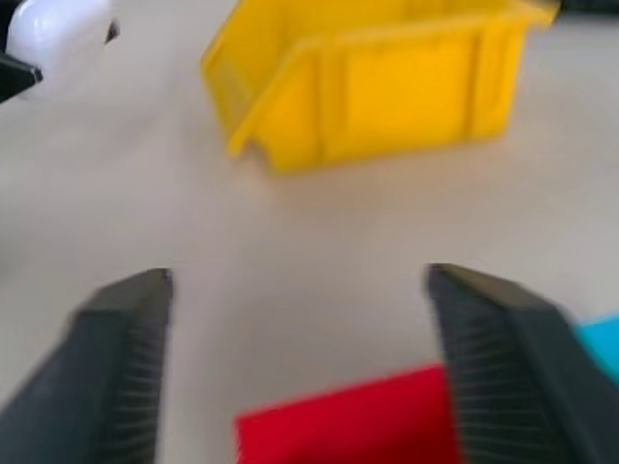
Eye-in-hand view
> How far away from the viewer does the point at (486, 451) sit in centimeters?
8.0
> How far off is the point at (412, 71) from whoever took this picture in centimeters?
36.0
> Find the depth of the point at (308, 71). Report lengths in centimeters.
33.7
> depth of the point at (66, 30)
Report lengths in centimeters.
26.1
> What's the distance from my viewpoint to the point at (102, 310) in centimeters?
7.6
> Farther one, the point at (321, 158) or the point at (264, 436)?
point at (321, 158)
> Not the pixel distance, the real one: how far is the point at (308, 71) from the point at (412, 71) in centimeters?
6.1
